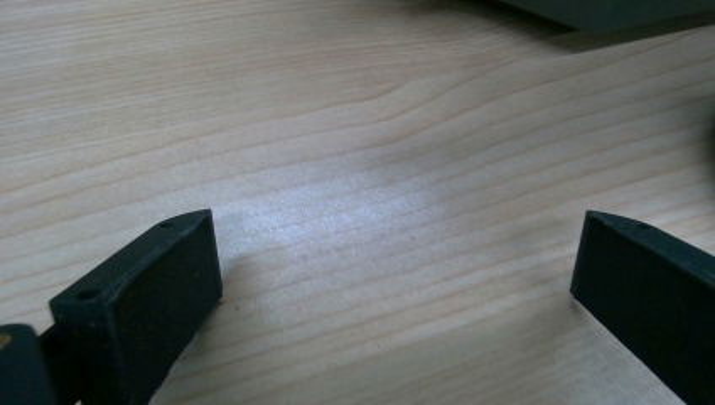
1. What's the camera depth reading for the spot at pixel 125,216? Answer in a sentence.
The distance from the camera to the spot at pixel 125,216 is 8.9 cm.
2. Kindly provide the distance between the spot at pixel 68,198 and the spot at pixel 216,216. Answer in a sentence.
The direct distance between the spot at pixel 68,198 and the spot at pixel 216,216 works out to 3.8 cm.
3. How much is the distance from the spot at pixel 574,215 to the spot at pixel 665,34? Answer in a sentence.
The real-world distance between the spot at pixel 574,215 and the spot at pixel 665,34 is approximately 8.0 cm.
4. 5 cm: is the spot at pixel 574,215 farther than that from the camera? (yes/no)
yes
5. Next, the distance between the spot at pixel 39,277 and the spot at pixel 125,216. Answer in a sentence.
A string stretched from the spot at pixel 39,277 to the spot at pixel 125,216 would measure 2.1 cm.
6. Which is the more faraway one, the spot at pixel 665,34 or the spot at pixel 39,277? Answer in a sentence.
Seen from the camera, of the spot at pixel 665,34 and the spot at pixel 39,277 the further one is the spot at pixel 665,34.
